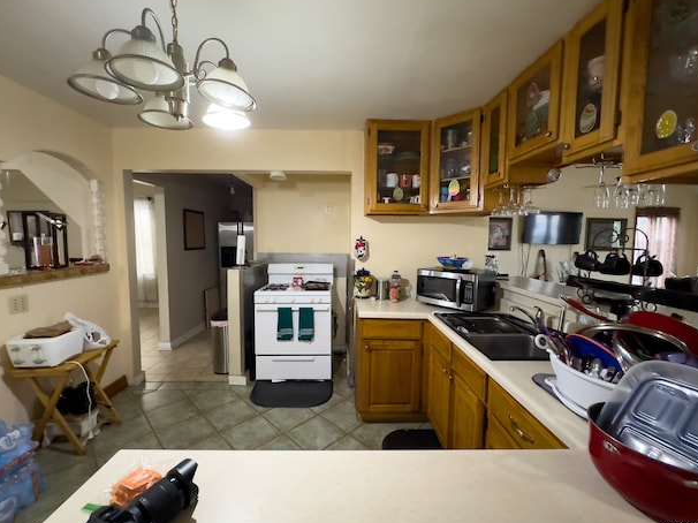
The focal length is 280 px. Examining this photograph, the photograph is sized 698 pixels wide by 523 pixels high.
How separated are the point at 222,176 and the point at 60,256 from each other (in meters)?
2.43

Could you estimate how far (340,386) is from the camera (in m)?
2.77

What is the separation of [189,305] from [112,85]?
3636mm

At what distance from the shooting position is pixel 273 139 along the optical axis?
8.29 feet

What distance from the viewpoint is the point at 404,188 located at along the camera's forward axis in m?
2.44

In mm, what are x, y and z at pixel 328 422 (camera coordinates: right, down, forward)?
(-158, 1253, 2219)

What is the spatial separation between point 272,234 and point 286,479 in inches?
124

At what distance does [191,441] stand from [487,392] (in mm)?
1997

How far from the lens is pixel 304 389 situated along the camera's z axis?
2667 millimetres

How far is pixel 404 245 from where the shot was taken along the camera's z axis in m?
2.68

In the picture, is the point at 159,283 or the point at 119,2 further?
the point at 159,283

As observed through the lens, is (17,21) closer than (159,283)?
Yes

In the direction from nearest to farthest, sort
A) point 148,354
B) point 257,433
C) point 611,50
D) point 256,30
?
point 611,50, point 256,30, point 257,433, point 148,354

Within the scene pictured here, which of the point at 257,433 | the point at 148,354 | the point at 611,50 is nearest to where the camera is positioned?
the point at 611,50

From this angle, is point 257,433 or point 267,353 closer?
point 257,433

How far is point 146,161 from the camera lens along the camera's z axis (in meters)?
2.53

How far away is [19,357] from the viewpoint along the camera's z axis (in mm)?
1709

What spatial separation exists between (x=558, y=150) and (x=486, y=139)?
0.64m

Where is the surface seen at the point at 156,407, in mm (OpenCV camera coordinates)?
(-1636, 1235, 2394)

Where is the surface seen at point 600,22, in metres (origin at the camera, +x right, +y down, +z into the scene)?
(1.00, -0.95, 1.14)

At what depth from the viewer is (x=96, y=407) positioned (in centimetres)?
210

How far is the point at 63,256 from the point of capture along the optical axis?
7.15 feet

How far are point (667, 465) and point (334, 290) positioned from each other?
123 inches
